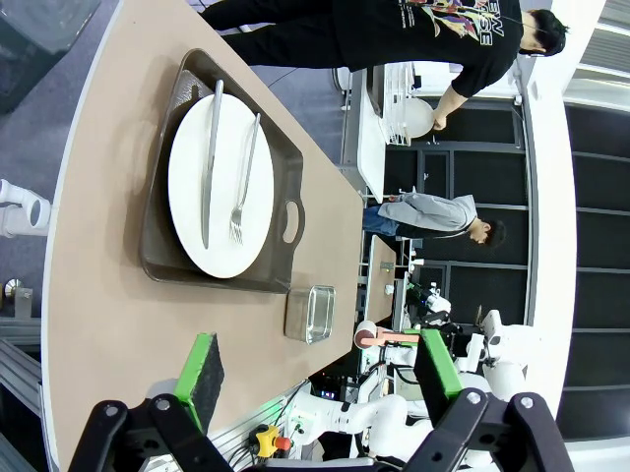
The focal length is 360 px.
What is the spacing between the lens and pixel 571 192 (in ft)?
11.414

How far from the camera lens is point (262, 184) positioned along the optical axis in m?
0.574

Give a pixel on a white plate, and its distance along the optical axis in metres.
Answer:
(418, 117), 1.911 metres

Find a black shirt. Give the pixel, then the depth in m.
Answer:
(413, 29), 1.027 m

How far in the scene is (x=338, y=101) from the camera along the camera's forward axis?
3.284 metres

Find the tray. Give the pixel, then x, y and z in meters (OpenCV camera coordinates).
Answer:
(286, 147), at (-0.052, -0.177, 0.663)

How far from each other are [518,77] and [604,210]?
6.680ft

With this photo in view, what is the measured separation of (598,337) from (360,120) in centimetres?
395.0

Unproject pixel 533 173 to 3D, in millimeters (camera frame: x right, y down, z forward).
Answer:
(2679, -830, 3765)

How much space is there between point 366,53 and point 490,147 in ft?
12.013

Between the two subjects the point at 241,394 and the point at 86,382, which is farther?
the point at 241,394

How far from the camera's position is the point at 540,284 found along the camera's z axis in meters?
3.542

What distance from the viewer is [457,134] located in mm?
4313

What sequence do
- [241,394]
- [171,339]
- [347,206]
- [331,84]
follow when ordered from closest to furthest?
[171,339], [241,394], [347,206], [331,84]

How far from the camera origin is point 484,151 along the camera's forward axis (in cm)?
415.8

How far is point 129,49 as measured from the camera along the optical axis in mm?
311

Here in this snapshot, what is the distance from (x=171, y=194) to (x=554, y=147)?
4.613 meters

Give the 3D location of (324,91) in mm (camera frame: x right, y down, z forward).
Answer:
(86, -1295, 2920)

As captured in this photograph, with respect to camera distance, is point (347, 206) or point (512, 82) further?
point (512, 82)

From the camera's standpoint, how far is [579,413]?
311.0cm
